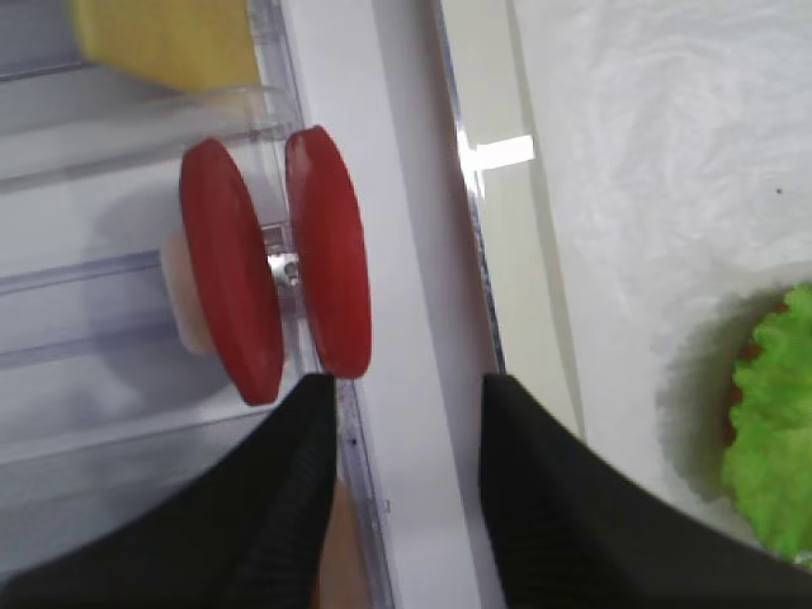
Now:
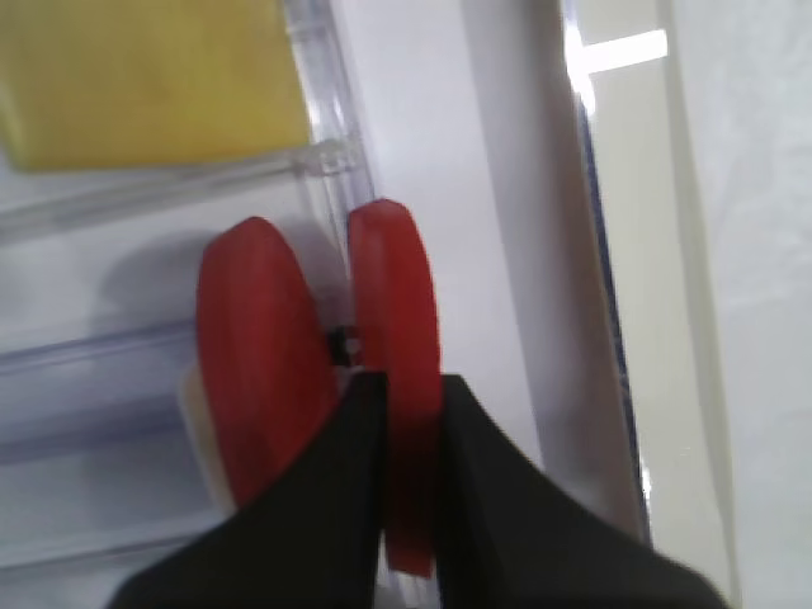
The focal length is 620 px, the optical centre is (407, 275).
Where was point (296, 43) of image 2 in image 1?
[257, 45]
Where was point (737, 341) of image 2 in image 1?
[579, 271]
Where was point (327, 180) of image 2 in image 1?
[276, 144]
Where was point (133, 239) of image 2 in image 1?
[123, 185]
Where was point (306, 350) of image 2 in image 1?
[255, 251]
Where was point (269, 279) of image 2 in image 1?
[231, 184]
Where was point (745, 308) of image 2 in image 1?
[583, 246]
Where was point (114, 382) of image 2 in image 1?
[98, 301]
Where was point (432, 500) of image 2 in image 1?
on the gripper
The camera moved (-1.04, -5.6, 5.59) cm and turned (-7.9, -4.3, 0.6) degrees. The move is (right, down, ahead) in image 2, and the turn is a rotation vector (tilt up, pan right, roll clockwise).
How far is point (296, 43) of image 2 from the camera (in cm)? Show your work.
Match in image 1: (257, 45)
Lens distortion: small
Corrected for the turn = (257, 45) rotated by (7.9, 4.3, -0.6) degrees = (295, -52)
Shift in y = -52 - 43 = -95 px
Pixels from centre = -52 - 275 = -327 px
Depth = (focal length · move down - pixels from centre · move ahead) / shift = (620 · (-5.6) - (-327) · 5.59) / (-95) = (-3472 - (-1827.93)) / (-95) = -1644.07 / (-95) = 17.3 cm
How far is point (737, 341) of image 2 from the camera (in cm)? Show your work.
Match in image 1: (579, 271)
Lens distortion: small
Corrected for the turn = (579, 271) rotated by (7.9, 4.3, -0.6) degrees = (632, 182)
Shift in y = 182 - 341 = -159 px
Pixels from centre = 182 - 275 = -93 px
Depth = (focal length · move down - pixels from centre · move ahead) / shift = (620 · (-5.6) - (-93) · 5.59) / (-159) = (-3472 - (-519.87)) / (-159) = -2952.13 / (-159) = 18.6 cm
